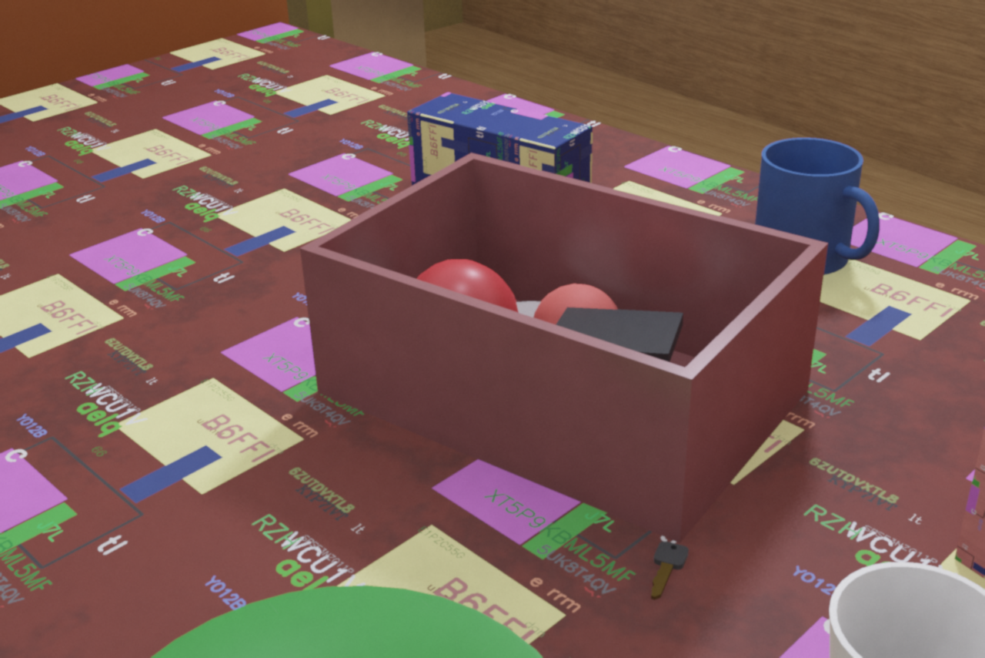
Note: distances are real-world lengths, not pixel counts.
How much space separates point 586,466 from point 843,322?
1.025 feet

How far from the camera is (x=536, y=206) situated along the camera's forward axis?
0.925 m

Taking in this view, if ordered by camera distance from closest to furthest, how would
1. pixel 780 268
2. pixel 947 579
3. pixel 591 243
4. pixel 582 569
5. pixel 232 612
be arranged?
pixel 947 579 → pixel 232 612 → pixel 582 569 → pixel 780 268 → pixel 591 243

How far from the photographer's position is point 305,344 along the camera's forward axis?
0.935 meters

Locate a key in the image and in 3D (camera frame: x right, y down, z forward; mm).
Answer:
(667, 562), at (104, 139, 703)

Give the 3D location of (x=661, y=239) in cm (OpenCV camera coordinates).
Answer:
(12.4, -6.6, 86.9)

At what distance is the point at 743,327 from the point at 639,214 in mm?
188

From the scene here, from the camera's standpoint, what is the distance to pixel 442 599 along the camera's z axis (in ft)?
2.183

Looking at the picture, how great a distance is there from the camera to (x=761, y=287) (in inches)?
32.91

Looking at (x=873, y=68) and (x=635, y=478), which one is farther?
(x=873, y=68)

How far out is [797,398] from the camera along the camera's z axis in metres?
0.845

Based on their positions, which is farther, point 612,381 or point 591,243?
point 591,243

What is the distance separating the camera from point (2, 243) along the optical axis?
1.105m

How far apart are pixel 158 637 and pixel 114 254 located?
19.81 inches

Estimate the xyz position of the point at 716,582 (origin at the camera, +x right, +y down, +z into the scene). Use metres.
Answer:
(0.131, 0.149, 0.693)

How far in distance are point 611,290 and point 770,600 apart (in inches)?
12.21

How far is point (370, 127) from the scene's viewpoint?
1336 millimetres

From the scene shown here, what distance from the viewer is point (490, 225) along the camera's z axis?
0.963 meters
